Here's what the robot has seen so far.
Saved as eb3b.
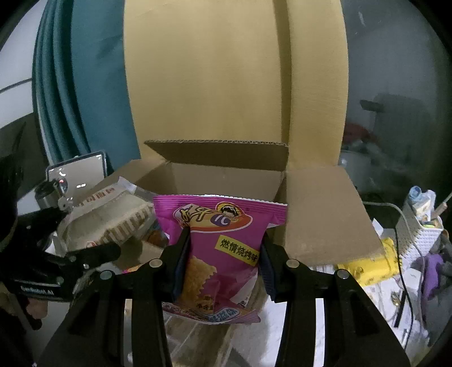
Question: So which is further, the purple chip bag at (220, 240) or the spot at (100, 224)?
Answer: The spot at (100, 224).

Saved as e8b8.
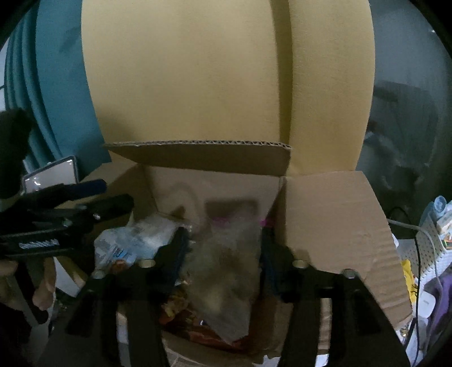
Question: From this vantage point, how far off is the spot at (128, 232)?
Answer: 222 mm.

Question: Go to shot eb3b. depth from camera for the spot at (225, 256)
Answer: 88 mm.

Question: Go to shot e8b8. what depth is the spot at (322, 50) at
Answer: 109 mm.

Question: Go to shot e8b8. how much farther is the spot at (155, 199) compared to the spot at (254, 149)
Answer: 197 mm.

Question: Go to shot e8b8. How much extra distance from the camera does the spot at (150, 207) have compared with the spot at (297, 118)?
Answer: 181 mm.

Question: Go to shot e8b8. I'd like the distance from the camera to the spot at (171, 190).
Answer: 326 mm.

